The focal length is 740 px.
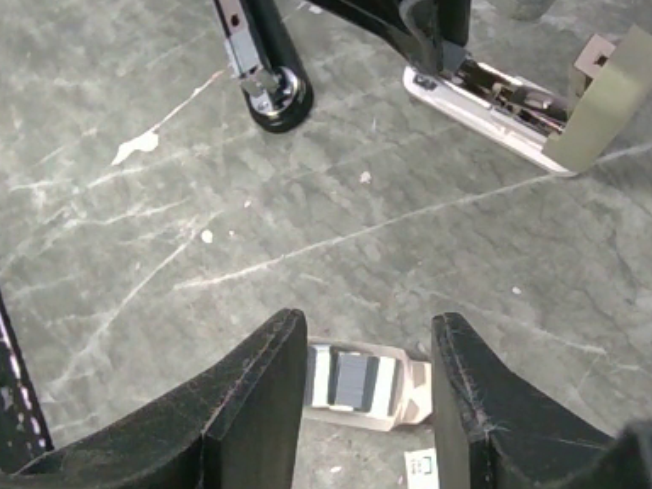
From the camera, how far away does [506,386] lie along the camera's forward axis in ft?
0.324

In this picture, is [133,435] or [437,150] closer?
[133,435]

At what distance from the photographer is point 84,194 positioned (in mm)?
458

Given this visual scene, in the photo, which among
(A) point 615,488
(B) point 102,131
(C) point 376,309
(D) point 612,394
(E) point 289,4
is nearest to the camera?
(A) point 615,488

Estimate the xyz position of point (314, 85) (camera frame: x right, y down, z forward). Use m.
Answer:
(-0.005, -0.087, 0.405)

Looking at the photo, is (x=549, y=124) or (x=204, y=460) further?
(x=549, y=124)

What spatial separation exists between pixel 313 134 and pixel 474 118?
0.093 m

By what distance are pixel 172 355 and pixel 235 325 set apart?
4.0 centimetres

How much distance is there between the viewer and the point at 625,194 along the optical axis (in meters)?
0.314

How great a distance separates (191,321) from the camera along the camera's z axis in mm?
398

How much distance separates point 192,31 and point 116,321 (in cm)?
17.9

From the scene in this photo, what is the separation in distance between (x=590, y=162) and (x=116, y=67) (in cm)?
31.1

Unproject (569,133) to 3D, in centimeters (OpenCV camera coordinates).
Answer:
(9.3, -4.3, 27.4)

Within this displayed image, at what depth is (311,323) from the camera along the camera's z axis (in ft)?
1.199

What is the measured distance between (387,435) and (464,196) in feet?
0.383

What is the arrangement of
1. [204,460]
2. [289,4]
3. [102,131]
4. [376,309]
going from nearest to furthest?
[204,460], [376,309], [289,4], [102,131]

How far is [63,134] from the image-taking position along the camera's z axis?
479mm

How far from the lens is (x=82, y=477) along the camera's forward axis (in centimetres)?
7.1

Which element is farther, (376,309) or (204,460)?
(376,309)

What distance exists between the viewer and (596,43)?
0.230m

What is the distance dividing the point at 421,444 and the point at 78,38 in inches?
13.79

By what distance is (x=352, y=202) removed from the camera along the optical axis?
1.228 ft

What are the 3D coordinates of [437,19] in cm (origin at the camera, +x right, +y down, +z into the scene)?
(4.3, -8.6, 27.9)
